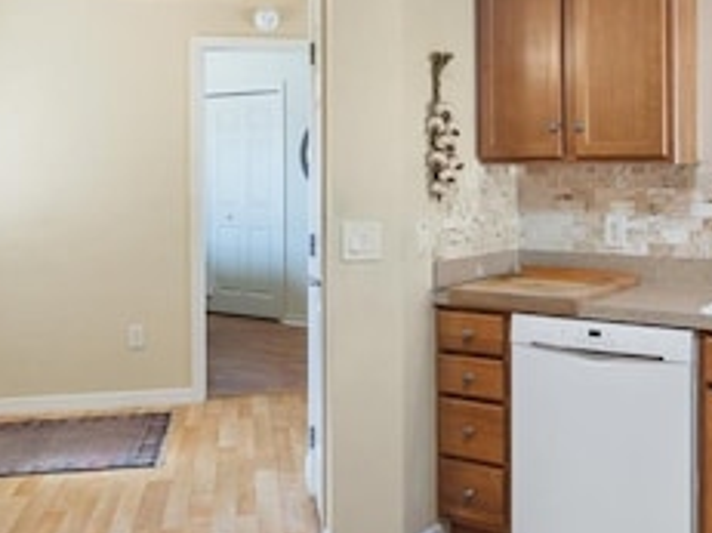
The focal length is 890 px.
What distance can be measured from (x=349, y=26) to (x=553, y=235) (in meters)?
1.22

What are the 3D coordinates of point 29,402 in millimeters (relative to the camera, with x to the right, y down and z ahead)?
(-1749, 706, 5033)

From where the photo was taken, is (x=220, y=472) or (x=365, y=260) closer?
(x=365, y=260)

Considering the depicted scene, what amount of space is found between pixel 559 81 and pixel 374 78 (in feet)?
2.30

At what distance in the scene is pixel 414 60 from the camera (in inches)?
117

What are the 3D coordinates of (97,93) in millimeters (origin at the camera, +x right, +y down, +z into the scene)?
(-1415, -968, 4930)

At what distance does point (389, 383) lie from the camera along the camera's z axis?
9.82ft

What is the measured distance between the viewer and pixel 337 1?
9.38ft

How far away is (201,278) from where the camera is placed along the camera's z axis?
16.9 ft

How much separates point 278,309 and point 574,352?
202 inches

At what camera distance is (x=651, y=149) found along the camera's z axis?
2.94 m

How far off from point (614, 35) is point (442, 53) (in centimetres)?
60

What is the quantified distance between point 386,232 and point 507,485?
0.93m

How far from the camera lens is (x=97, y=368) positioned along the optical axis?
5071 mm

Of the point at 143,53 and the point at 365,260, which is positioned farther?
the point at 143,53

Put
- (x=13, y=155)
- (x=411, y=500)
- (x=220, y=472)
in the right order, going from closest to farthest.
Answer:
(x=411, y=500) → (x=220, y=472) → (x=13, y=155)

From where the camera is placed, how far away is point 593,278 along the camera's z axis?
3195 mm

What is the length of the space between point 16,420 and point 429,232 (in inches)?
111

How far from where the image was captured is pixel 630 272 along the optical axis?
327 cm

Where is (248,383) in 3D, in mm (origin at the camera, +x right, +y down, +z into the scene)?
(-653, 700, 5676)

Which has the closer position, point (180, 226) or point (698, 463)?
point (698, 463)

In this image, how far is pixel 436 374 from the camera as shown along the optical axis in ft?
10.3

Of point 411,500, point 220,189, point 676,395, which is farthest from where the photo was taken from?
point 220,189
